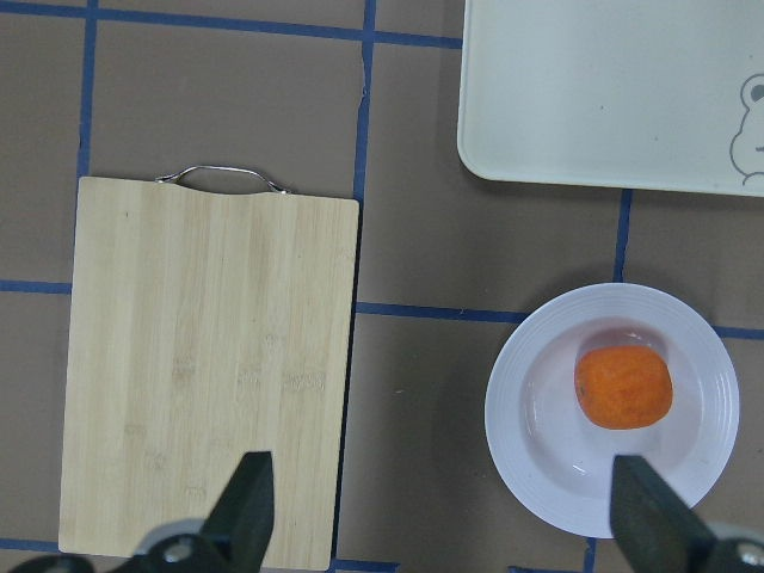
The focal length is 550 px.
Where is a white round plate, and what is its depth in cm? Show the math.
Location: (553, 456)
Edges: (491, 451), (730, 361)
Size in the image = √((730 − 491)² + (451 − 361)²) = 255 px
Real size ≈ 22.4 cm
Depth = focal length × real size / size in the image = 550 × 22.4 / 255 = 48.3 cm
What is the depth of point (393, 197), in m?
0.500
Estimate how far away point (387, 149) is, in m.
0.498
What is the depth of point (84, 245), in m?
0.493
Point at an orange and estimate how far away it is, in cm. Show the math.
Location: (624, 390)
Edges: (577, 393), (670, 380)
Size in the image = √((670 − 577)² + (393 − 380)²) = 94 px
Real size ≈ 7.3 cm
Depth = focal length × real size / size in the image = 550 × 7.3 / 94 = 42.7 cm
